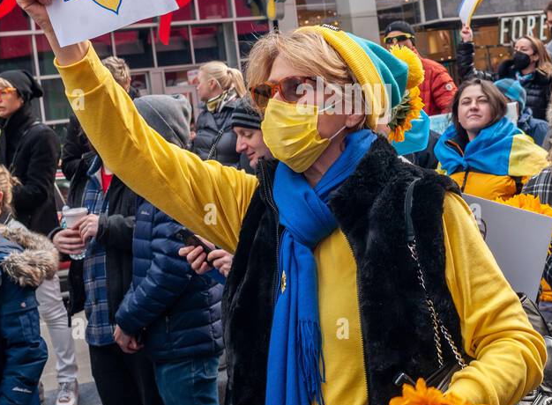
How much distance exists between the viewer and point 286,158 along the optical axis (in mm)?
2424

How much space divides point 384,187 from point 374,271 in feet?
0.68

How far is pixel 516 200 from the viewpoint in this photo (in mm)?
3521

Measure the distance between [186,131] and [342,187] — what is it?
102 inches

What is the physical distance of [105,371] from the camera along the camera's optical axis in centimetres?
479

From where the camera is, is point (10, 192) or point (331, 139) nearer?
point (331, 139)

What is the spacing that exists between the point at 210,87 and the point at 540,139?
8.12ft

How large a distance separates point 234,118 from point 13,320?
1.27 metres

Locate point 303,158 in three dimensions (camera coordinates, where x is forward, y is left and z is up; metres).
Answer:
(2.42, -0.07, 0.11)

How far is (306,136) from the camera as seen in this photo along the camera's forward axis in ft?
7.81

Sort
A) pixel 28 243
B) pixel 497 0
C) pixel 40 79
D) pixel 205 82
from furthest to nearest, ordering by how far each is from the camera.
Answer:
pixel 497 0 > pixel 40 79 > pixel 205 82 > pixel 28 243

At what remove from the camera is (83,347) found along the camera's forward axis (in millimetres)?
7966

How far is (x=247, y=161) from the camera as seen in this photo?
478 cm

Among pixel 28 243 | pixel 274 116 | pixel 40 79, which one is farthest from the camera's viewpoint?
pixel 40 79

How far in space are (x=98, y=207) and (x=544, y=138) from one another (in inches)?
138

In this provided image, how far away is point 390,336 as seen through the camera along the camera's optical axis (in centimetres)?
224

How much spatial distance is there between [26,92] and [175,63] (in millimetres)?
10661

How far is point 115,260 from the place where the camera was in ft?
15.6

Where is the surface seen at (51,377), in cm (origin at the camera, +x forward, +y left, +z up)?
(732, 164, -127)

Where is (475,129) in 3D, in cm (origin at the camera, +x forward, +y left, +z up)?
(549, -115, 42)

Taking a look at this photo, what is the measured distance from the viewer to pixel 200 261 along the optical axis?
3893 millimetres

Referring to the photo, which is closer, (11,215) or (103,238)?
(103,238)

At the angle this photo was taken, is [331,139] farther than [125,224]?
No
